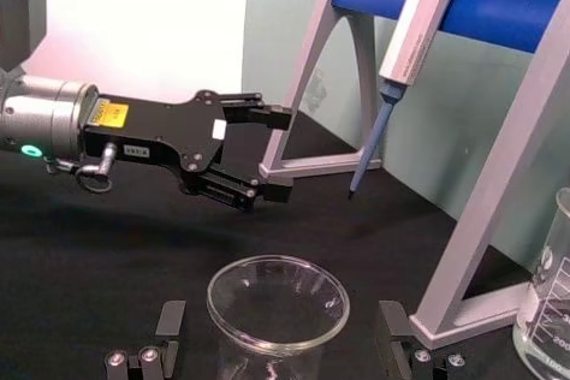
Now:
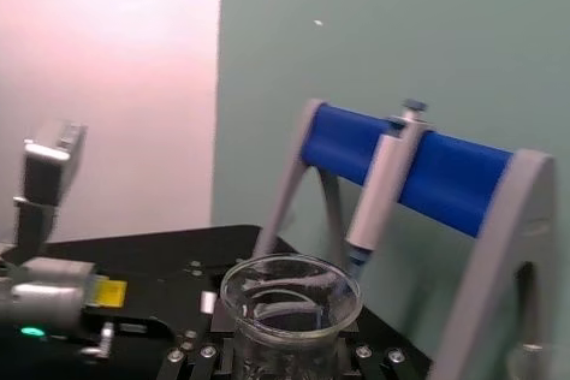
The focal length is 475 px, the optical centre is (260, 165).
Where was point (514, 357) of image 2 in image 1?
[563, 194]
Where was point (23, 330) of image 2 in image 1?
[22, 149]
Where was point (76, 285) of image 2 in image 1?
[73, 101]
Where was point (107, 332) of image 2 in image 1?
[109, 152]
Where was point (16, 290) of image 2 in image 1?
[9, 102]
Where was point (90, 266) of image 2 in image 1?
[89, 85]
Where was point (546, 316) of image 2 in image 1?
out of view
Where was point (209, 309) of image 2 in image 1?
[221, 136]
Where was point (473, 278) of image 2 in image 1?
[525, 97]
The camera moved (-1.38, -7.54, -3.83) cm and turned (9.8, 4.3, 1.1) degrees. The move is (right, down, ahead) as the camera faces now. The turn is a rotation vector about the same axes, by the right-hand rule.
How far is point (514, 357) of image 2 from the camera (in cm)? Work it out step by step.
Same point in image 1: (563, 194)
Lens distortion: small
Without the rotation = (563, 194) rotated by (-9.8, -4.3, -1.1) degrees = (523, 269)
Shift in y = 269 − 357 = -88 px
Pixels from centre = 269 − 165 = 104 px
Depth = (focal length × move down − pixels from centre × move ahead) / shift = (475 × (-7.54) − 104 × (-3.83)) / (-88) = (-3581.5 − (-398.32)) / (-88) = -3183.18 / (-88) = 36.2 cm
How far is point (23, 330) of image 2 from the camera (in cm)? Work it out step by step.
Same point in image 1: (22, 149)
Lens distortion: small
Without the rotation = (22, 149) rotated by (-9.8, -4.3, -1.1) degrees = (-27, 237)
Shift in y = 237 − 330 = -93 px
Pixels from centre = 237 − 165 = 72 px
Depth = (focal length × move down − pixels from centre × move ahead) / shift = (475 × (-7.54) − 72 × (-3.83)) / (-93) = (-3581.5 − (-275.76)) / (-93) = -3305.74 / (-93) = 35.5 cm
